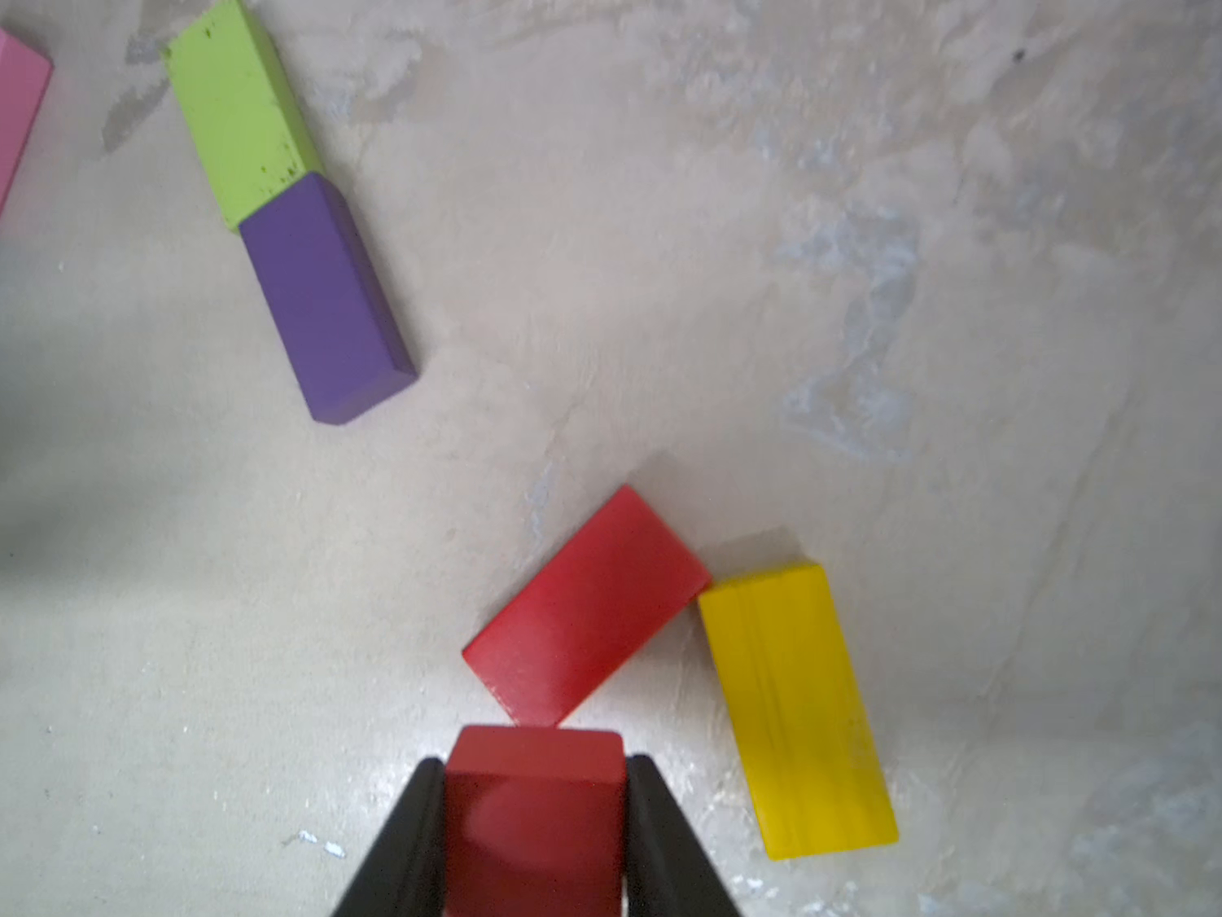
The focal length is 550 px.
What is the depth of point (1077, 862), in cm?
12.5
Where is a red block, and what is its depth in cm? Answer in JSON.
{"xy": [529, 837], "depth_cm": 8.5}
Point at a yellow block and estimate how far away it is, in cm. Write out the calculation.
Position in the image: (799, 709)
Edge pixels: (734, 731), (860, 697)
Span in pixels = sqrt((860 - 734)^2 + (731 - 697)^2) = 131 px
Physical span: about 2.9 cm
Depth = focal length * physical span / span in pixels = 550 * 2.9 / 131 = 12.2 cm
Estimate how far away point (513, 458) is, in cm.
15.8
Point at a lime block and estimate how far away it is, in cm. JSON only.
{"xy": [238, 126], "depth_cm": 16.2}
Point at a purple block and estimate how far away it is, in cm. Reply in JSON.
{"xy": [324, 297], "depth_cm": 15.5}
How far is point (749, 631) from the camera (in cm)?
13.0
